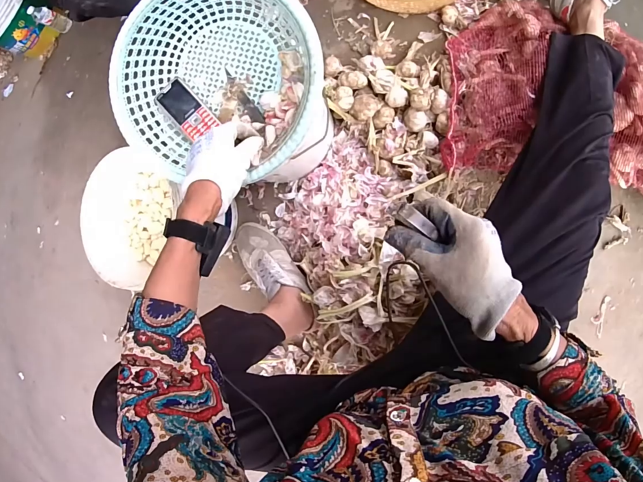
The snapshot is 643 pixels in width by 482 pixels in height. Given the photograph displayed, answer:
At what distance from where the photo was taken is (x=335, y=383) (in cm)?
44.4

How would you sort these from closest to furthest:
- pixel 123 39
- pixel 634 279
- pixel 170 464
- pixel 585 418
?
1. pixel 170 464
2. pixel 585 418
3. pixel 123 39
4. pixel 634 279

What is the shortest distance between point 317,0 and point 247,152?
55.5 centimetres

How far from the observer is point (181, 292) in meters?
0.34

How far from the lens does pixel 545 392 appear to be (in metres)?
0.28

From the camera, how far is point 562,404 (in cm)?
26.9

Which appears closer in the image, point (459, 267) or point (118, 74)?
point (459, 267)

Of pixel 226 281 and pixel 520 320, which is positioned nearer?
pixel 520 320

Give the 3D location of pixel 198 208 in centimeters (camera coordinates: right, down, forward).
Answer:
(-13.6, -3.7, 36.8)

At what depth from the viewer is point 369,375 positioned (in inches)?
17.41

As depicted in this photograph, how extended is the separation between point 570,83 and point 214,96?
0.60 metres

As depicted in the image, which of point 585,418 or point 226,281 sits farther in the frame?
point 226,281

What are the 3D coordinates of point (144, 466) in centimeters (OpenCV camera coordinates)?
(-14.5, 18.1, 21.1)

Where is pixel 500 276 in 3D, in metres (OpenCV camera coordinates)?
(0.166, 0.031, 0.290)

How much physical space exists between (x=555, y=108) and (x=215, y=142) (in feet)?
1.75

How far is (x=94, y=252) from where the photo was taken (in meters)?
0.60

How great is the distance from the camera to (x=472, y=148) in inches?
25.46

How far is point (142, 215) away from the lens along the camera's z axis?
698mm

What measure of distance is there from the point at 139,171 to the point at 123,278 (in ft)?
0.78

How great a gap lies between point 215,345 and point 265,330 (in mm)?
95

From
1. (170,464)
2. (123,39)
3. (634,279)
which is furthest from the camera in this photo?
(634,279)

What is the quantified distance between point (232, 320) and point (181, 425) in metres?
0.35

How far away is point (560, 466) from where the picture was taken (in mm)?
168
